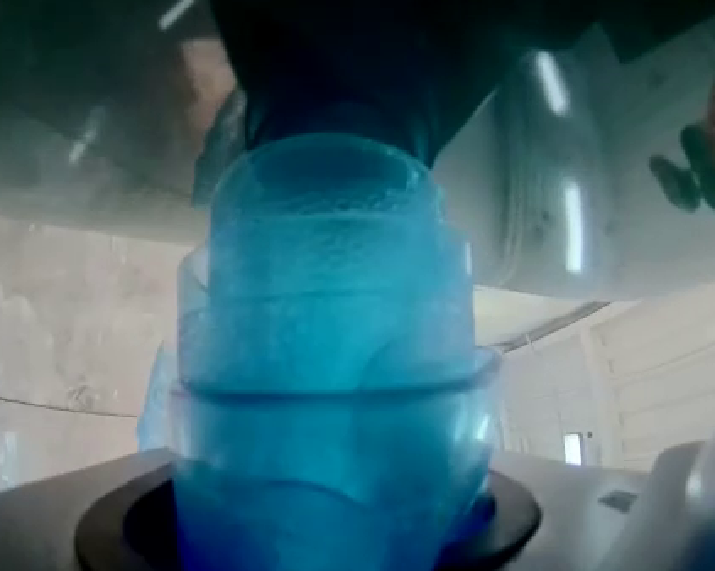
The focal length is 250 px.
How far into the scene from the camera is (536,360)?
7.898 feet

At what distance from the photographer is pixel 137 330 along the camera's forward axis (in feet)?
0.997

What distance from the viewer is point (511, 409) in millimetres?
2676

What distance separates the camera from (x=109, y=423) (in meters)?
0.206

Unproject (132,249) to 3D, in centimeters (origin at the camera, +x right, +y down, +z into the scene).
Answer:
(-33.7, -6.7, 29.9)

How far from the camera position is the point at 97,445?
0.571 feet

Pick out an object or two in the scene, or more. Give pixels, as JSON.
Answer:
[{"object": "layered blue mat", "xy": [325, 446]}]

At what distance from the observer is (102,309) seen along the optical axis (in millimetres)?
227

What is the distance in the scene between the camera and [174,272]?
17.44 inches

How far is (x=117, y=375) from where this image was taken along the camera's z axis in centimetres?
24.2

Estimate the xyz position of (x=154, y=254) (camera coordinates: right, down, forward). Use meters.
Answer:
(-0.353, -0.066, 0.365)
